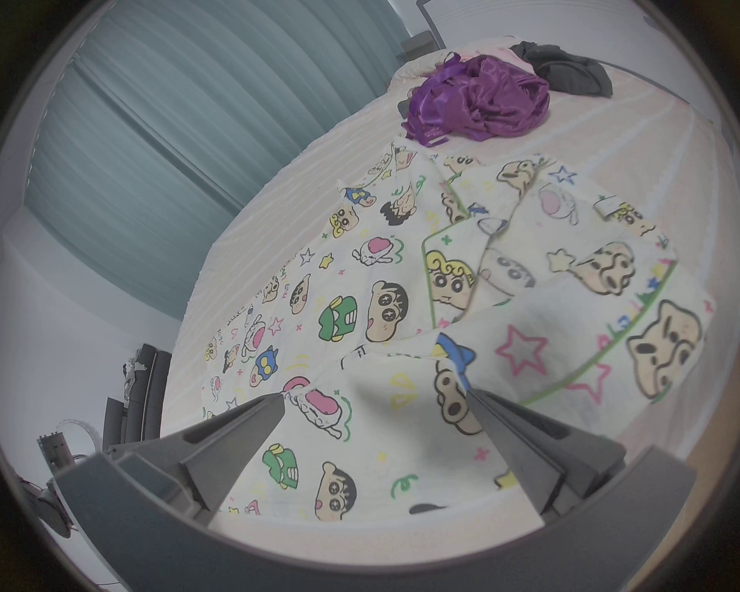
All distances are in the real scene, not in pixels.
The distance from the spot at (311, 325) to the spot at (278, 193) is 64.8cm.
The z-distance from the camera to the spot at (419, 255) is 16.4cm.
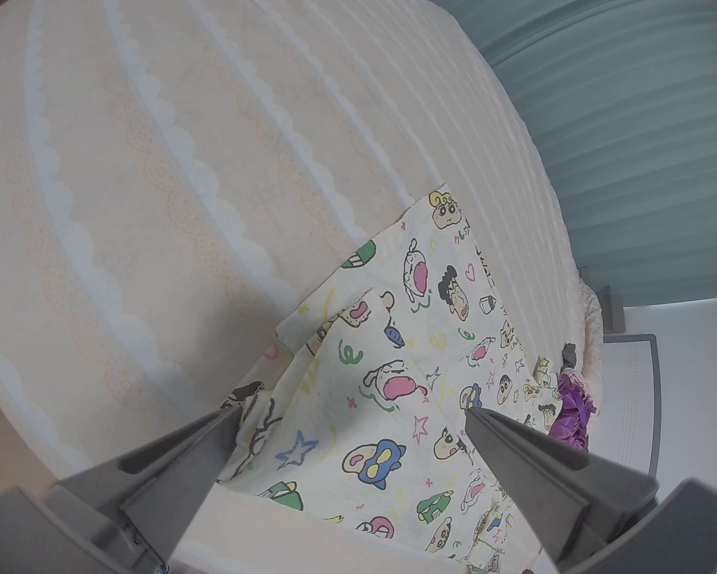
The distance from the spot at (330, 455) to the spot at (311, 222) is 15.1cm.
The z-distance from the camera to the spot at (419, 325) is 20.6cm.
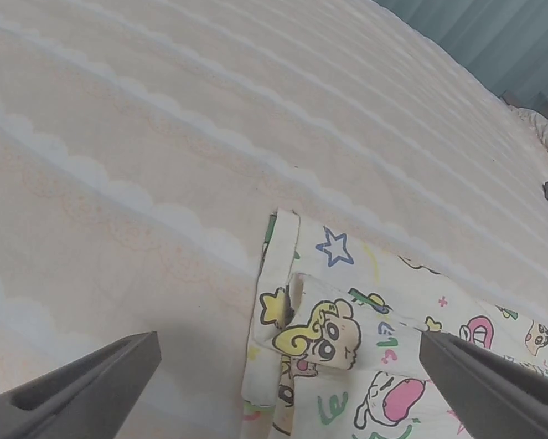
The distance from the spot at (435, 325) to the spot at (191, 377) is 16.1cm.
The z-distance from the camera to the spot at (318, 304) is 13.7cm.
